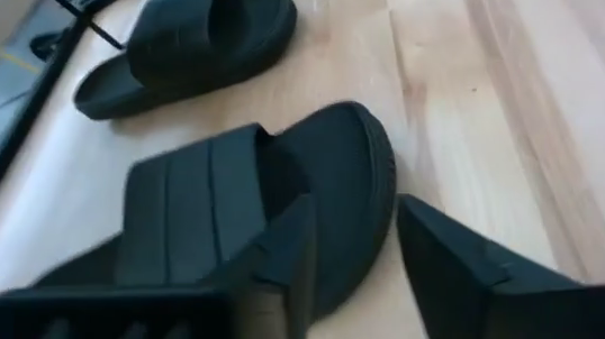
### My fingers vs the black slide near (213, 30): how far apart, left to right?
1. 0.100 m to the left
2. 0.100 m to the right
1. 0.100 m to the left

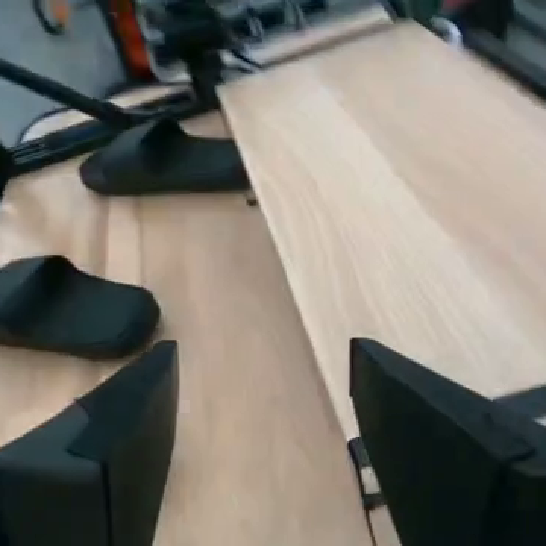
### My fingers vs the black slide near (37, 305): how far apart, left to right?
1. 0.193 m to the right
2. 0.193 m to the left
2. 0.193 m to the left

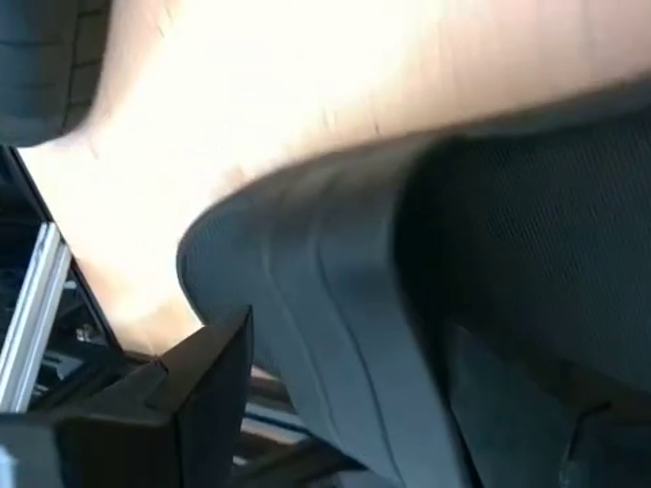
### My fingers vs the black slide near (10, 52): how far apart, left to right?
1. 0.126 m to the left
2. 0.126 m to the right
1. 0.126 m to the left

